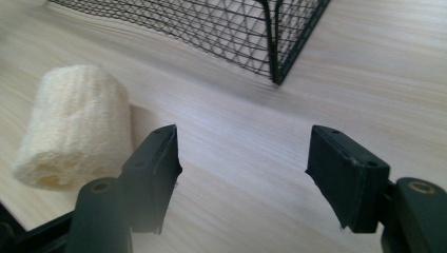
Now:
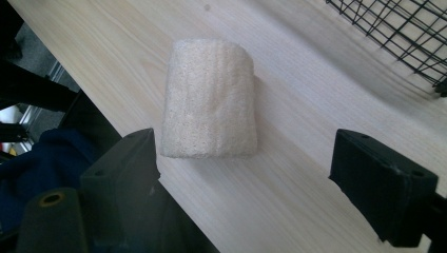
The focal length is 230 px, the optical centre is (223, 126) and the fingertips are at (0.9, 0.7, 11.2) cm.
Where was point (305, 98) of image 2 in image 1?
[180, 113]
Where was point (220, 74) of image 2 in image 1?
[79, 87]
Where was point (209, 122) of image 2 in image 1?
[60, 124]
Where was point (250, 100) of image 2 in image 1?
[115, 111]
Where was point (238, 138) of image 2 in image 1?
[95, 139]
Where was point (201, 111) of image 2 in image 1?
[53, 116]
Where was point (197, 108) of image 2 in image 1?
[50, 114]
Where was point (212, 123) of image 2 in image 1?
[63, 125]
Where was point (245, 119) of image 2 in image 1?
[106, 124]
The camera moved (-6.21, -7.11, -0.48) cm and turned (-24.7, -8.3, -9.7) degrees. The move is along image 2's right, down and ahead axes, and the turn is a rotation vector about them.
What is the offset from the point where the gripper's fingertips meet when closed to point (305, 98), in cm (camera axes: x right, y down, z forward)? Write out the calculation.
In image 1: (180, 113)
Lens distortion: small
With the camera's turn undone = (180, 113) rotated by (24.7, 8.3, 9.7) degrees = (223, 0)
Disparity in y = 0 - 98 = -98 px
Pixels from centre = 0 - 126 = -126 px
Depth = (focal length × move down - pixels from centre × move ahead) / disparity = (230 × (-7.11) - (-126) × (-0.48)) / (-98) = (-1635.3 - 60.48) / (-98) = -1695.78 / (-98) = 17.3 cm
Right of the camera = (x - centre x) × depth / focal length = (305 - 223) × 17.3 / 230 = 6.2 cm
Down from the camera = (y - centre y) × depth / focal length = (98 - 126) × 17.3 / 230 = -2.1 cm
Offset = (right, down, depth) - fingertips = (6.2, -2.1, 17.3) - (0.9, 0.7, 11.2) = (5.3, -2.8, 6.1) cm
Between the fingers? no
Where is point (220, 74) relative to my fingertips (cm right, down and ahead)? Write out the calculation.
In image 1: (79, 87)
Lens distortion: small
With the camera's turn undone = (79, 87) rotated by (24.7, 8.3, 9.7) degrees = (116, -48)
Disparity in y = -48 - 74 = -122 px
Pixels from centre = -48 - 126 = -174 px
Depth = (focal length × move down - pixels from centre × move ahead) / disparity = (230 × (-7.11) - (-174) × (-0.48)) / (-122) = (-1635.3 - 83.52) / (-122) = -1718.82 / (-122) = 14.1 cm
Right of the camera = (x - centre x) × depth / focal length = (220 - 223) × 14.1 / 230 = -0.2 cm
Down from the camera = (y - centre y) × depth / focal length = (74 - 126) × 14.1 / 230 = -3.2 cm
Offset = (right, down, depth) - fingertips = (-0.2, -3.2, 14.1) - (0.9, 0.7, 11.2) = (-1.1, -3.9, 2.9) cm
Between the fingers? no
